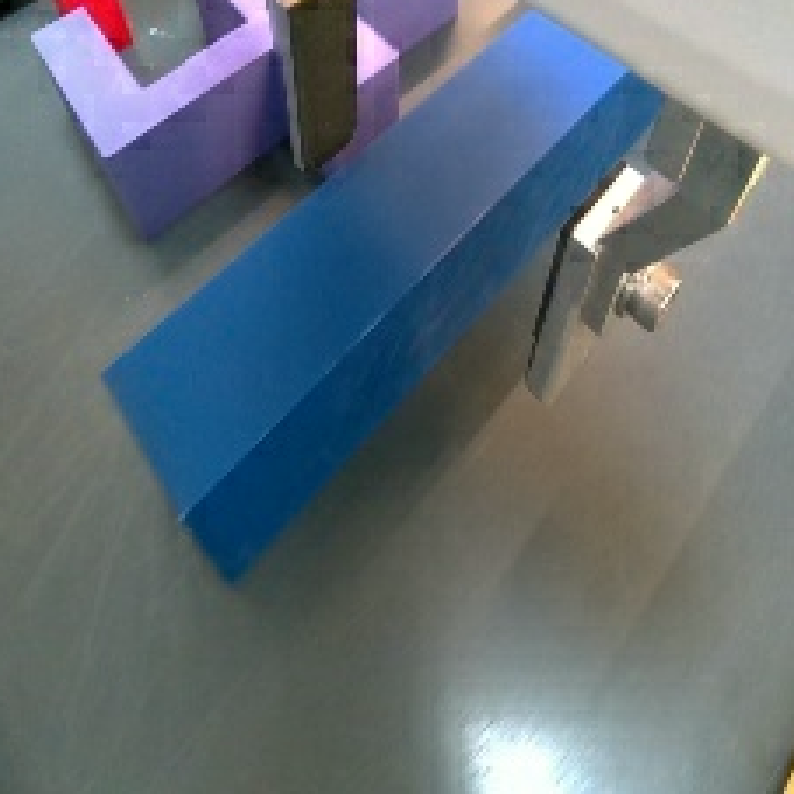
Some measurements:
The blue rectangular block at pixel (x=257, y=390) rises 3.7 cm from the work surface.
